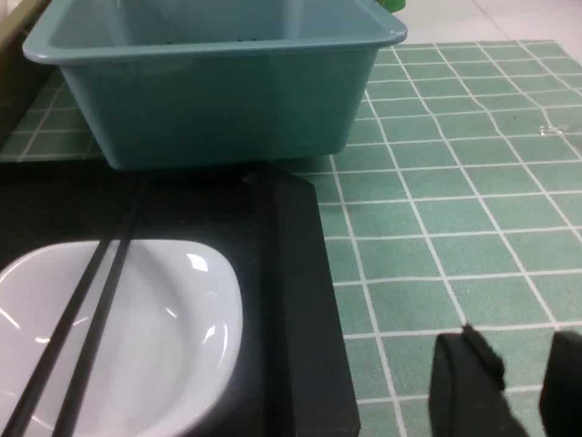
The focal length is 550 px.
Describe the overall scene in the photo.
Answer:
A teal plastic tub sits at the top left of a green tiled counter. In front of it is a black tray or rack holding a shiny white dish, with two thin dark sticks lying across it. Dark gripper fingers are visible at the lower right edge.
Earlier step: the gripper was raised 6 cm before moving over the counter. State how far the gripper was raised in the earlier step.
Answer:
6 cm
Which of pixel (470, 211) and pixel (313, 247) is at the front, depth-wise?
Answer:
pixel (313, 247)
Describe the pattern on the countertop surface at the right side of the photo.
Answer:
It has a grid of green tiles separated by pale lines.
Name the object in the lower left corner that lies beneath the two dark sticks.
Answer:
A white plate or shallow dish
